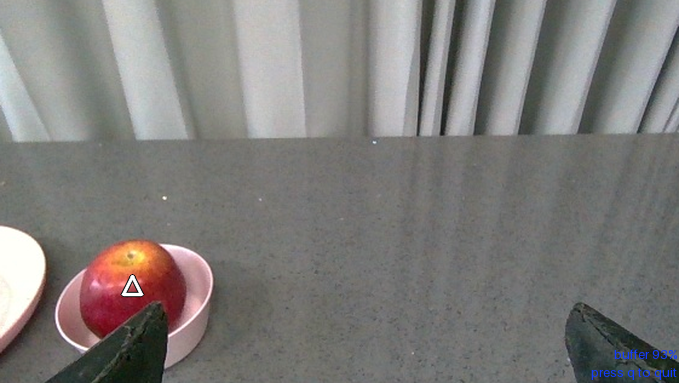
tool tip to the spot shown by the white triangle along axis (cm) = 20.1
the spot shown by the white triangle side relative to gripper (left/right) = left
